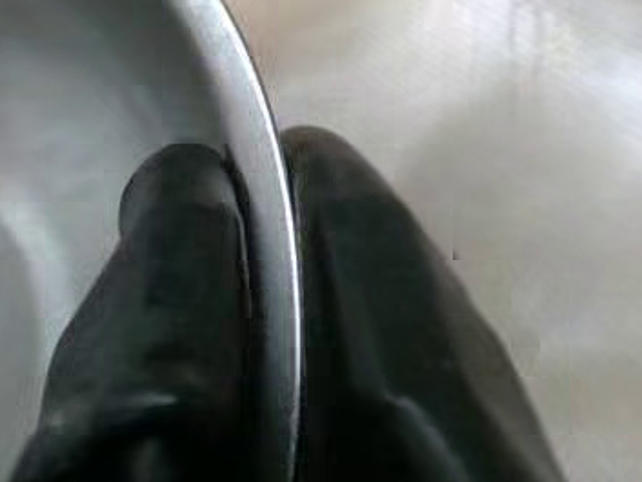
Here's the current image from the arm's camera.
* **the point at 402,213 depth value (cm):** 7.1
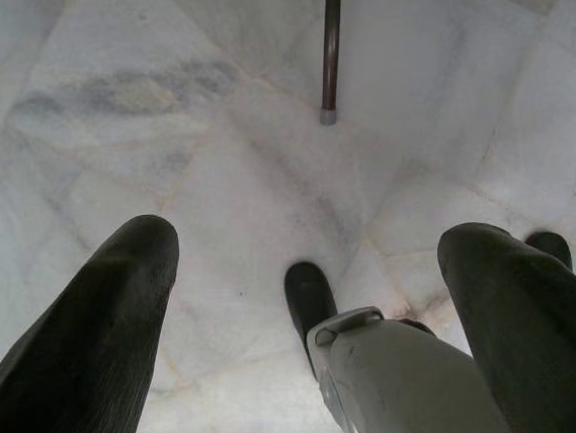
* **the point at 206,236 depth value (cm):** 61.9
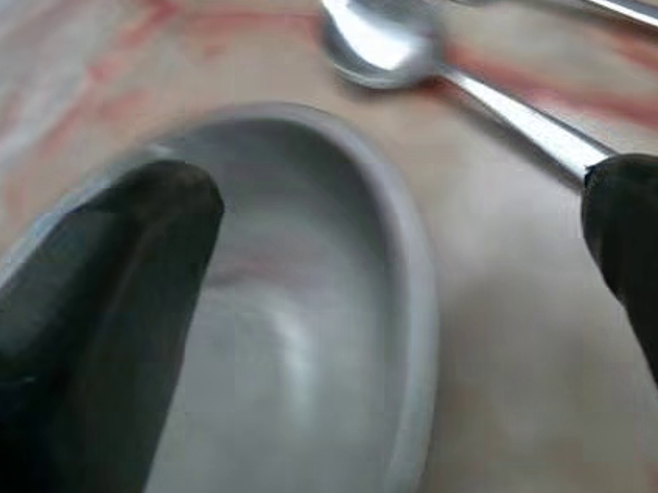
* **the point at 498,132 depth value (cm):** 16.2
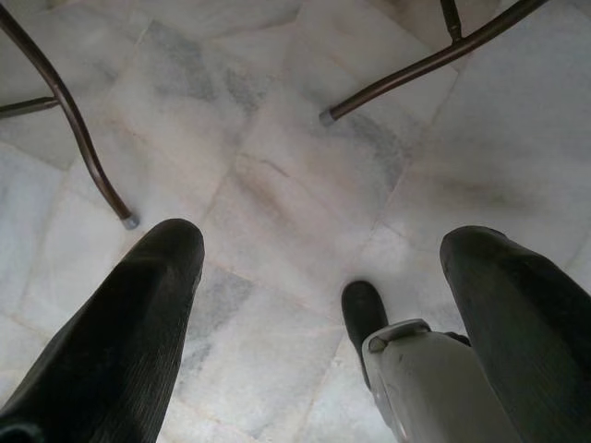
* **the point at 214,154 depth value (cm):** 65.4
